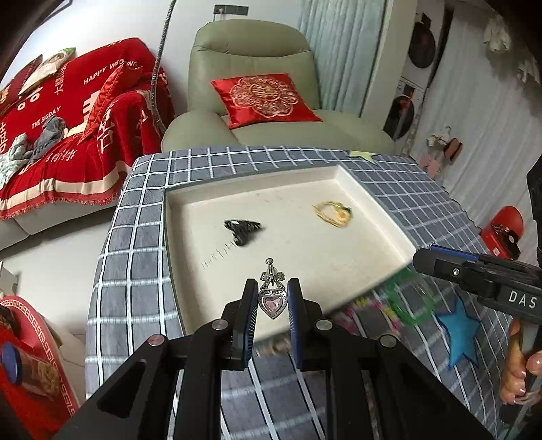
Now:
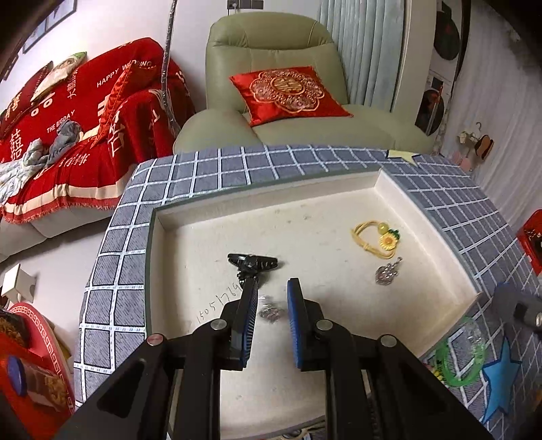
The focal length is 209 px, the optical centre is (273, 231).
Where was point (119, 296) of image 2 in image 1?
[135, 257]
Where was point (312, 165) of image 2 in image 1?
[284, 161]
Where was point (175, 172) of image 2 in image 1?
[173, 165]
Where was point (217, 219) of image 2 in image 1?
[213, 199]
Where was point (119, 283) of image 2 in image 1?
[134, 247]
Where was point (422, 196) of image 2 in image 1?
[376, 186]
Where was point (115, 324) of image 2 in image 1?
[132, 278]
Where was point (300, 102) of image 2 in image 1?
[275, 108]
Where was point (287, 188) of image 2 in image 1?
[265, 177]
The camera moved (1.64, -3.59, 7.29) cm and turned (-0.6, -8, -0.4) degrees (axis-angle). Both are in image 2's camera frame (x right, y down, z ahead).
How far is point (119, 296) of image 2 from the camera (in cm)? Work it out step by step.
Same point in image 1: (135, 257)
Lens distortion: too large to triangulate
Depth by eye ≈ 15.6 cm
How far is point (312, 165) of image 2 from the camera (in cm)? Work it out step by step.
Same point in image 1: (284, 161)
Lens distortion: small
Corrected for the turn = (284, 161) rotated by (0.6, 8, 0.4) degrees = (314, 157)
Disparity in y = 157 − 165 = -8 px, too small to triangulate
Depth by eye ≈ 31.0 cm
